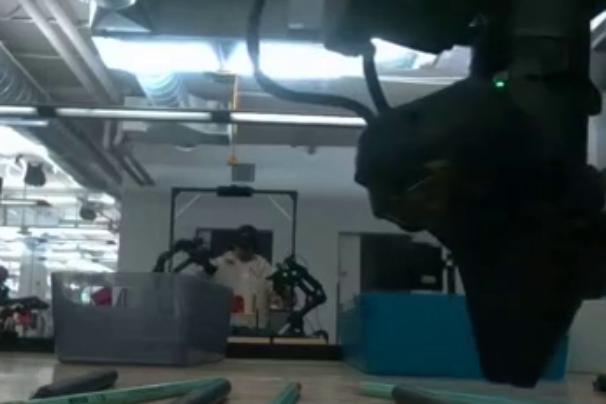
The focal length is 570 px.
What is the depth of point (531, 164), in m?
0.210
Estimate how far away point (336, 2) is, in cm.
27.2
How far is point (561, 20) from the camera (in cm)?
26.2
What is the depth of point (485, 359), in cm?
25.1
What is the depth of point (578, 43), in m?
0.263
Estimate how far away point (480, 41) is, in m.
0.281
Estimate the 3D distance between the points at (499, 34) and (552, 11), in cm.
2.4
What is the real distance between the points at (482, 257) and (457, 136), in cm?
7.6
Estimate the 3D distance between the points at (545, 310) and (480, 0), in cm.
14.9
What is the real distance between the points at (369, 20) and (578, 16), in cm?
9.7
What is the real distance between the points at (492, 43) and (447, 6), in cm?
3.1
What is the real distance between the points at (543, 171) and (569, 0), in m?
0.093
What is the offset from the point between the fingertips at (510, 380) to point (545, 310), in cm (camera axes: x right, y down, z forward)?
2.1, -3.1, 1.1
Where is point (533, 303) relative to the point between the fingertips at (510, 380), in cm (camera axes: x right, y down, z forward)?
0.2, -3.6, -2.0
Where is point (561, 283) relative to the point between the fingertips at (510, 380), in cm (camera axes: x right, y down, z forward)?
2.8, -4.3, 1.0
